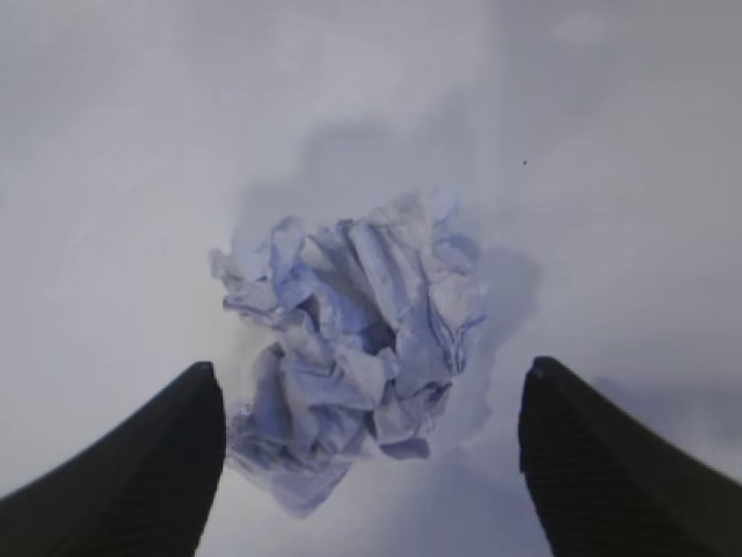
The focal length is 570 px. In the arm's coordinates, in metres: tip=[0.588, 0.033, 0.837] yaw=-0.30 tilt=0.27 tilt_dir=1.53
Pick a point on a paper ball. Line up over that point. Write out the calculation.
Paper ball: at (354, 341)
Going straight down, the gripper lands at: (367, 375)
Error right in the picture ≈ -0.003 m
Error up in the picture ≈ 0.006 m
Picture right, in the arm's axes = (cos(yaw), sin(yaw)) = (cos(-0.30), sin(-0.30)) = (0.955, -0.296)
Picture up, in the arm's axes = (-sin(yaw), cos(yaw)) = (0.296, 0.955)
Move = error right * picture right + error up * picture up = -0.003 * (0.955, -0.296) + 0.006 * (0.296, 0.955) = (-0.001, 0.007) m
Target = tip + move = (0.588, 0.033) + (-0.001, 0.007) = (0.587, 0.040) m
Length of the move = sqrt((-0.001)^2 + 0.007^2) = 0.007 m
Lined up already (within 0.02 m)? 0.007 < 0.02, so yes
